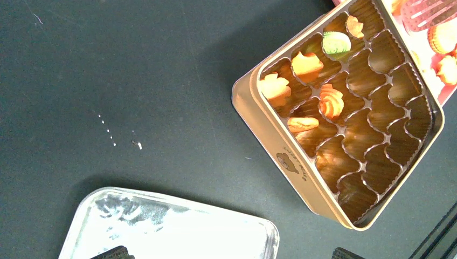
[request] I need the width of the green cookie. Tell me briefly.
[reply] Approximately 2.0 cm.
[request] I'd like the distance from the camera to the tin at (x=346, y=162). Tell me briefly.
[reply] Approximately 22.8 cm.
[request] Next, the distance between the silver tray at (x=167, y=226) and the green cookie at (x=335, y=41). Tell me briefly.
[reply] approx 23.3 cm
